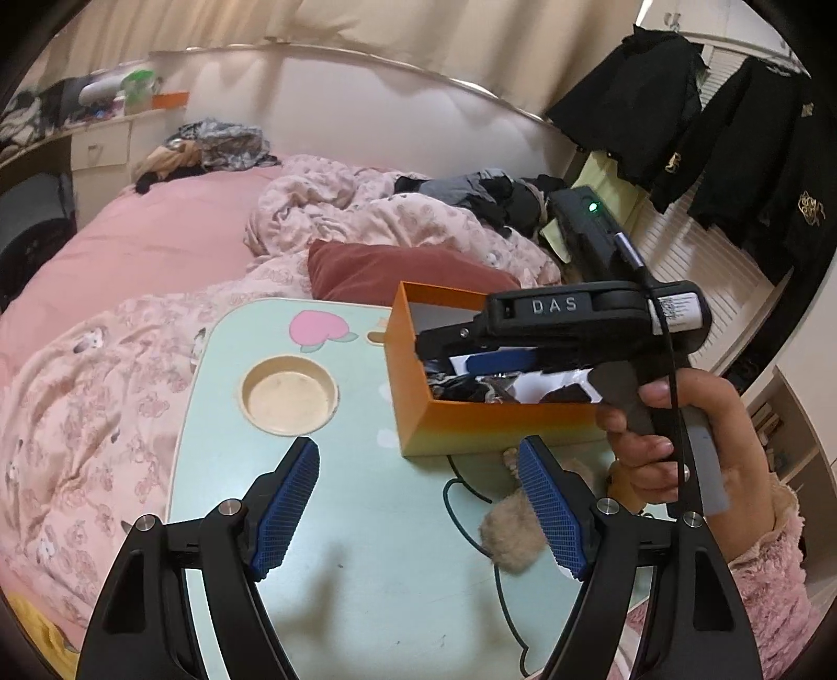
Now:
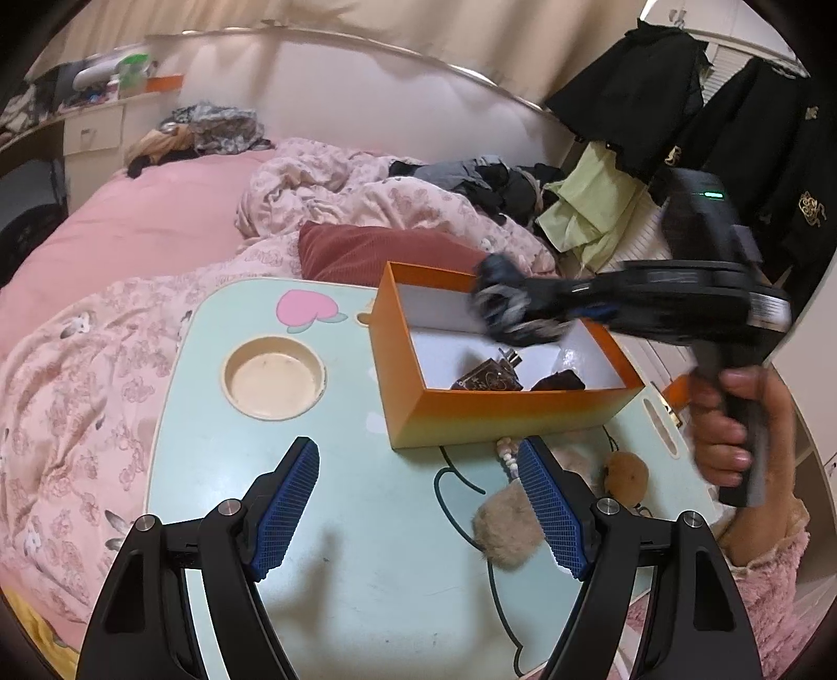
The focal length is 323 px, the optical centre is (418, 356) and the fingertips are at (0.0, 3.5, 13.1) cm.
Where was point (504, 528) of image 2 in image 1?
[509, 534]
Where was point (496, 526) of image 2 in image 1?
[502, 533]
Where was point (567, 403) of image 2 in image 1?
[574, 415]
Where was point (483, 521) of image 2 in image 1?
[489, 529]
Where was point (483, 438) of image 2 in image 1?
[490, 448]
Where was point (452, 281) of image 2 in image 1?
[465, 300]
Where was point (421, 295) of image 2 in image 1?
[433, 313]
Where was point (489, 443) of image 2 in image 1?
[496, 453]
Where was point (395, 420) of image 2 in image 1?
[404, 432]
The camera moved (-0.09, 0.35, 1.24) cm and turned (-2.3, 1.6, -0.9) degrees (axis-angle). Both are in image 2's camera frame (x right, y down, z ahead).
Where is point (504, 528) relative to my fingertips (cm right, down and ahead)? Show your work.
Same point in image 1: (509, 534)
Lens distortion: too large to triangulate
Estimated depth: about 17.0 cm
Right of the camera: about 5.2 cm
Down from the camera: about 10.3 cm
From the fingertips = (right, down, depth) - fingertips = (5.2, 10.3, 17.0) - (0.0, 3.5, 13.1) = (5.2, 6.8, 3.9) cm
Would the fingertips close on that exact spot? no
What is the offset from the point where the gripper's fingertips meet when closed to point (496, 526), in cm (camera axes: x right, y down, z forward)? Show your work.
Same point in image 1: (502, 533)
Lens distortion: too large to triangulate
Estimated depth: about 17.1 cm
Right of the camera: about 4.7 cm
Down from the camera: about 10.2 cm
From the fingertips = (right, down, depth) - fingertips = (4.7, 10.2, 17.1) - (0.0, 3.5, 13.1) = (4.7, 6.7, 4.0) cm
Would the fingertips close on that exact spot? no
